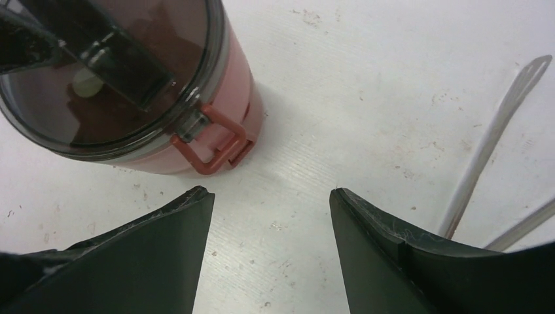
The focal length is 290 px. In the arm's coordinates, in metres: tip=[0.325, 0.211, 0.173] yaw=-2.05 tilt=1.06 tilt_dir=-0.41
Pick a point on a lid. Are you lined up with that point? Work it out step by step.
Lid: at (118, 55)
Where the gripper would land if it went straight down: (291, 200)
Error right in the image ≈ -0.069 m
Error up in the image ≈ 0.063 m
Image right, in the arm's axes = (cos(yaw), sin(yaw)) = (cos(-2.05), sin(-2.05)) = (-0.461, -0.887)
Image up, in the arm's axes = (-sin(yaw), cos(yaw)) = (0.887, -0.461)
Move = error right · image right + error up · image up = -0.069 · (-0.461, -0.887) + 0.063 · (0.887, -0.461) = (0.088, 0.032) m
Goal = tip + move = (0.325, 0.211) + (0.088, 0.032) = (0.413, 0.243) m
Distance to move = √(0.088² + 0.032²) = 0.094 m
Lined up (within 0.02 m)? 0.094 ≥ 0.02, so no
